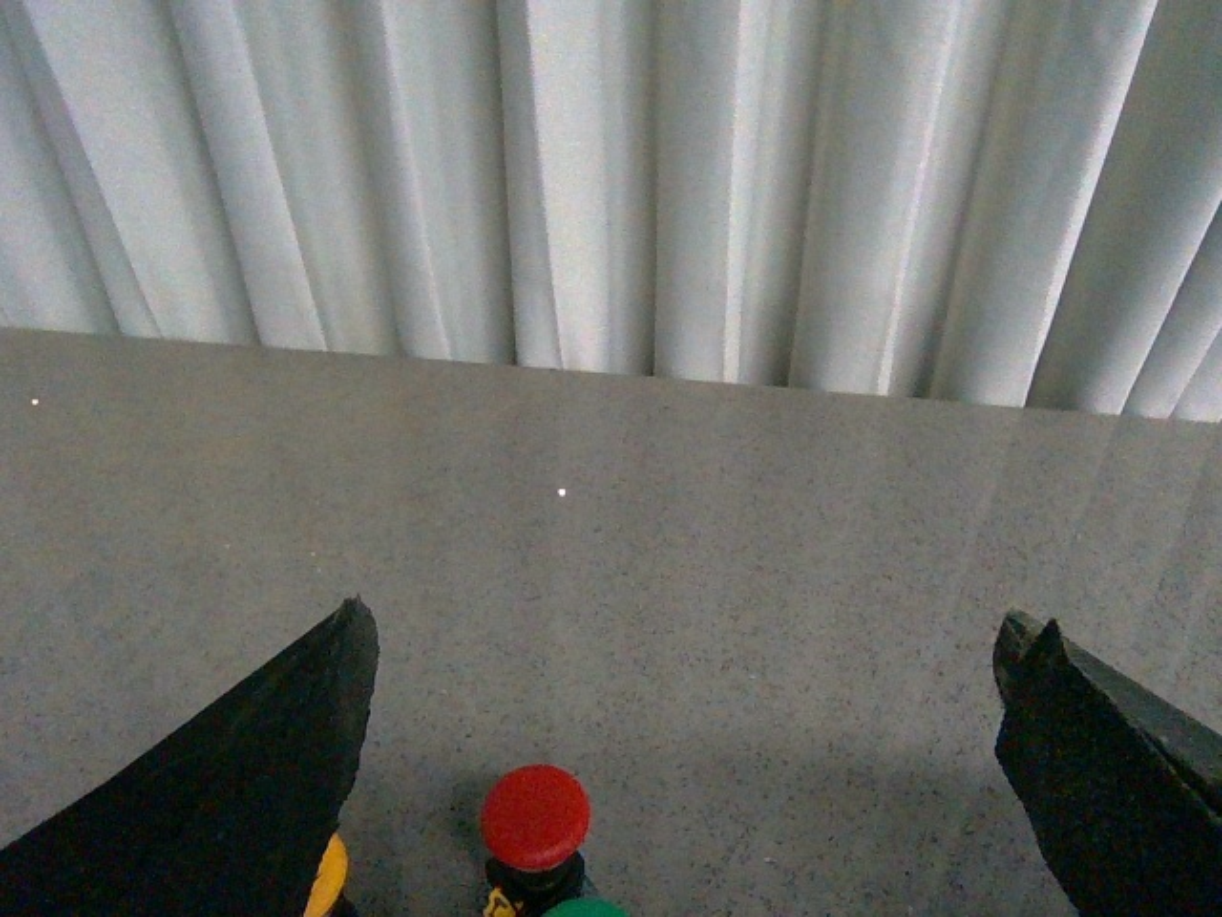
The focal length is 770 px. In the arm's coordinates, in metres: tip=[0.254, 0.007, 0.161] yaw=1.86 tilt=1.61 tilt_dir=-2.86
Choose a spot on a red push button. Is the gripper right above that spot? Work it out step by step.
Red push button: at (537, 824)
Where the gripper would land: below the picture
Offset right in the picture ≈ -0.029 m
Offset up in the picture ≈ 0.092 m
Picture right, in the arm's axes = (cos(yaw), sin(yaw)) = (cos(1.86), sin(1.86)) = (-0.285, 0.958)
Picture up, in the arm's axes = (-sin(yaw), cos(yaw)) = (-0.958, -0.285)
Move = offset right · picture right + offset up · picture up = -0.029 · (-0.285, 0.958) + 0.092 · (-0.958, -0.285) = (-0.080, -0.054) m
Goal = tip + move = (0.254, 0.007) + (-0.080, -0.054) = (0.174, -0.047) m
Distance to move = √((-0.080)² + (-0.054)²) = 0.097 m
Lined up (within 0.02 m)? 0.097 ≥ 0.02, so no
